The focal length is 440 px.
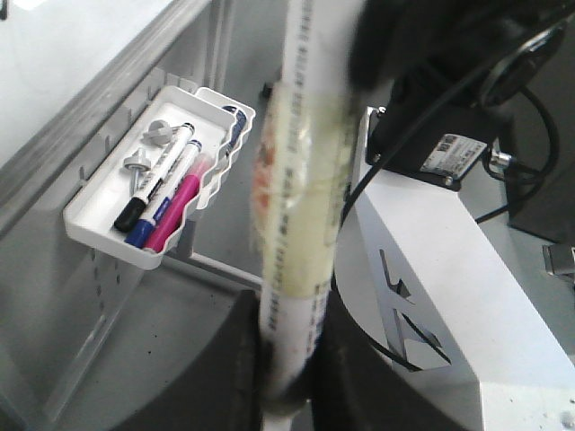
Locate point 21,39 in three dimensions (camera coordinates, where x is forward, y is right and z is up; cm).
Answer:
(21.7, -13.0, 7.7)

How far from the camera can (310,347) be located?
0.092 m

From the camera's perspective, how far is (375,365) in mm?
80

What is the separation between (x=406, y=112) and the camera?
387 millimetres

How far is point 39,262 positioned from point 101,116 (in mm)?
174

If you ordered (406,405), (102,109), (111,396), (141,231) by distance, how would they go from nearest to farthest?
(406,405) < (102,109) < (141,231) < (111,396)

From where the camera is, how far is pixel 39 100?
0.223 m

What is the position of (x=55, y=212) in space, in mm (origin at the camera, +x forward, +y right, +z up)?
(354, -184, -12)

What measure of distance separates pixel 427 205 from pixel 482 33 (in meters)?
0.164

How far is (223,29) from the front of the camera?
604 millimetres

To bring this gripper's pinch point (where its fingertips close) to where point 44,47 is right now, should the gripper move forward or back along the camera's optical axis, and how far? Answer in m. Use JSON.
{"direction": "forward", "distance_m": 0.112}

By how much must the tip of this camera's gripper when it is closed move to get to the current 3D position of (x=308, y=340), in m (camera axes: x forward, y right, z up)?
(-0.025, 0.005, 0.004)

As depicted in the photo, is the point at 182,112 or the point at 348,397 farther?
the point at 182,112

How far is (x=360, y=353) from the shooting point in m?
0.084

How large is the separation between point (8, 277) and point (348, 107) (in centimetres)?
33.1

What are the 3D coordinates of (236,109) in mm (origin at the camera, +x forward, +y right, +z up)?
(606, -70, 121)

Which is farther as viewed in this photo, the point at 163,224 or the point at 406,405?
the point at 163,224

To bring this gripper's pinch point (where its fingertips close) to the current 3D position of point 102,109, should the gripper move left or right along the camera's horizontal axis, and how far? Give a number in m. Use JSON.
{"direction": "left", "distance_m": 0.104}

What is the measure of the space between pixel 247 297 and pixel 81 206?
0.317 m

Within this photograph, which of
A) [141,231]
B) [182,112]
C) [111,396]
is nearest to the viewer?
[141,231]

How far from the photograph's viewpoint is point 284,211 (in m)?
0.077

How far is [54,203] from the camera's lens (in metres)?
0.348

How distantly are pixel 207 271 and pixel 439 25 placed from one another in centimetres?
111.3

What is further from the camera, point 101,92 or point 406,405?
point 101,92

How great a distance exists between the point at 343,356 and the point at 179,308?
1.064 metres

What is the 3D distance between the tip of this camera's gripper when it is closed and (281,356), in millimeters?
25

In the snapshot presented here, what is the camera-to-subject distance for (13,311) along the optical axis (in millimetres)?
344
